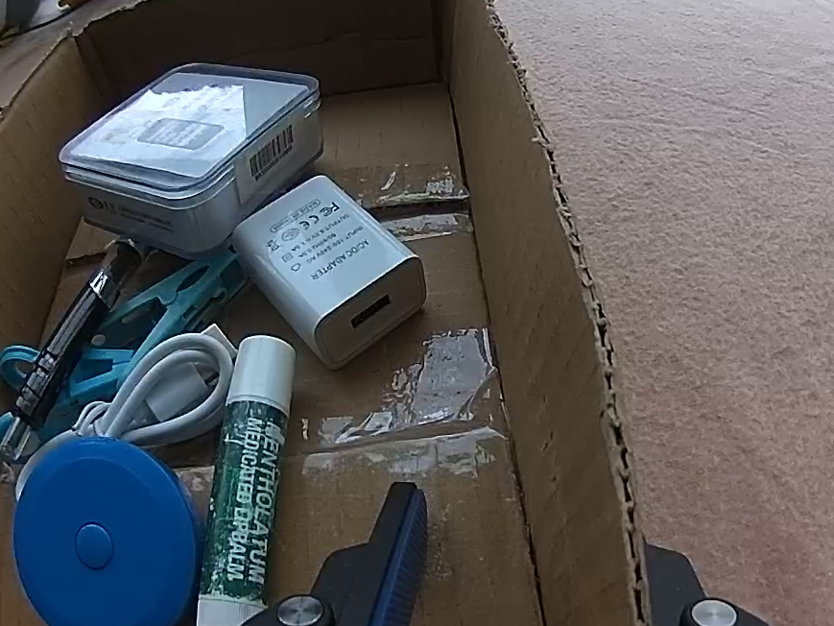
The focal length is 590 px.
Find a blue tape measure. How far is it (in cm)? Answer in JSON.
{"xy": [106, 542], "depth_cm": 10.4}
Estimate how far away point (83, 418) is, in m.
0.119
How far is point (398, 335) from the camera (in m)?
0.161
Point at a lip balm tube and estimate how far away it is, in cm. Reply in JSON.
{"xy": [245, 480], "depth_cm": 11.7}
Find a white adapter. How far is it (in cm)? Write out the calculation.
Pixel: (331, 269)
Edge pixels: (276, 311), (381, 224)
Size in the image = √((381 − 276)² + (311 − 224)²) = 136 px
Real size ≈ 3.6 cm
Distance from the camera = focal length × real size / size in the image = 590 × 3.6 / 136 = 15.6 cm
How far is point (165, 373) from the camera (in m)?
0.133
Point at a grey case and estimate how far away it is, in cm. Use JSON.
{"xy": [192, 158], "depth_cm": 14.2}
